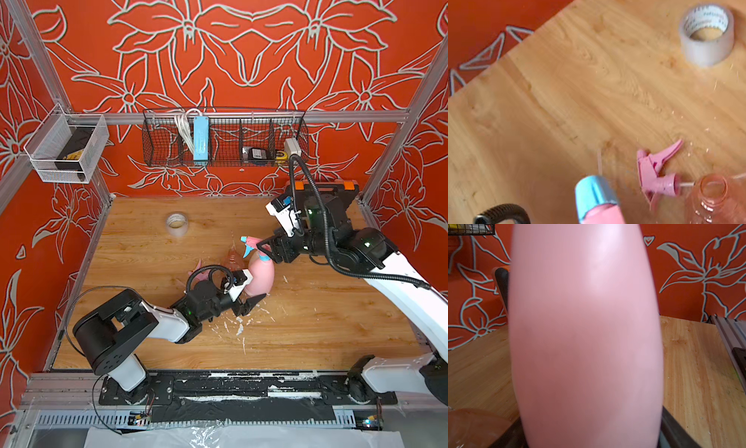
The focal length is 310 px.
- camera depth of the all-pink nozzle near (x=656, y=175): 436 millimeters
- the spot at pixel (x=740, y=1) z distance from camera: 573 millimeters
- depth of the spot at pixel (x=661, y=185): 420 millimeters
- viewer distance to the spot at pixel (x=627, y=134): 512 millimeters
- depth of the spot at pixel (x=616, y=110): 545 millimeters
- depth reading for the spot at pixel (x=737, y=179): 399 millimeters
